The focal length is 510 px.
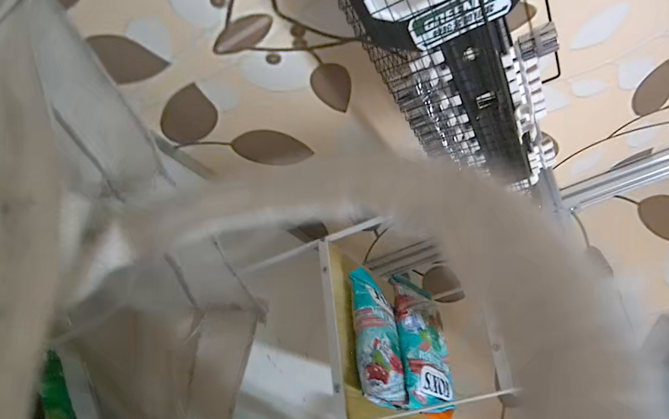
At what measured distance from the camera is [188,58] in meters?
0.598

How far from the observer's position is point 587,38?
0.633 metres

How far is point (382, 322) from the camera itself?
588 mm

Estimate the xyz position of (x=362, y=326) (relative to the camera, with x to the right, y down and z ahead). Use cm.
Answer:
(3.3, 12.6, 56.7)

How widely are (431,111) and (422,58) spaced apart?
55mm

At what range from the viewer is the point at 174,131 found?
69.1cm

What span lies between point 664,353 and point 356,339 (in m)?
0.450

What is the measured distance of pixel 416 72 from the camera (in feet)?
1.379

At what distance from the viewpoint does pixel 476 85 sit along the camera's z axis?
1.438 feet

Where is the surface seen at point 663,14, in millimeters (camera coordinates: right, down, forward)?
(400, -217, 615)

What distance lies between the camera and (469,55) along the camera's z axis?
412mm

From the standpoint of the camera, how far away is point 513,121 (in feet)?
1.548

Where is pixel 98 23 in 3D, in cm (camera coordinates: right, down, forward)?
(-23.4, -17.0, 55.3)

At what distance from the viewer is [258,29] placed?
57.5 centimetres
